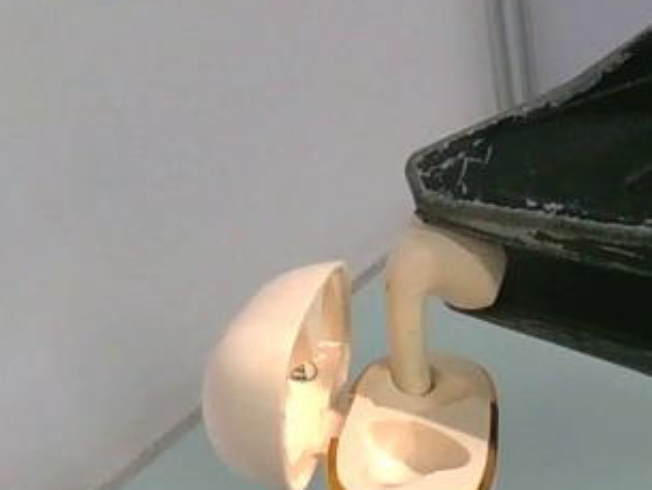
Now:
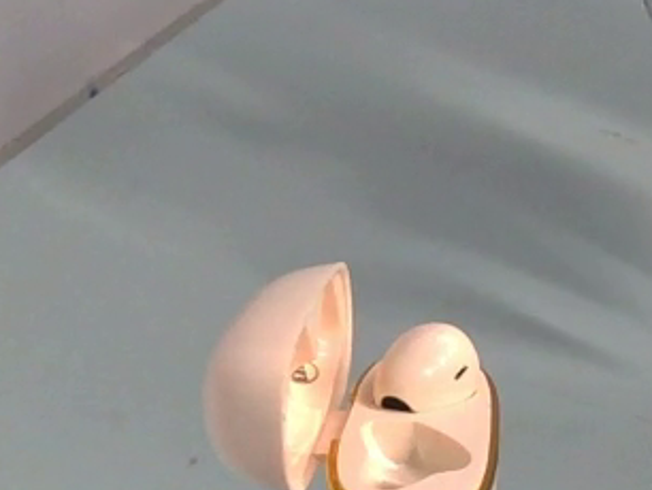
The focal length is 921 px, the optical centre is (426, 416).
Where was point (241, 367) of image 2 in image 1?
moved
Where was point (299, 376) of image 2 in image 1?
moved
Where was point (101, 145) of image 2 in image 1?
hidden
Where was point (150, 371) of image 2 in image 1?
out of view
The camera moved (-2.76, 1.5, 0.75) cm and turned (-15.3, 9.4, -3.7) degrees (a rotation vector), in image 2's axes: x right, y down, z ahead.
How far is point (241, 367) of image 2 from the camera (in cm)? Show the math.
Same point in image 1: it moved, so can't triangulate
Depth ≈ 11.6 cm
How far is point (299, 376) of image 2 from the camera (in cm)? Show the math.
Same point in image 1: it moved, so can't triangulate
Depth ≈ 12.0 cm
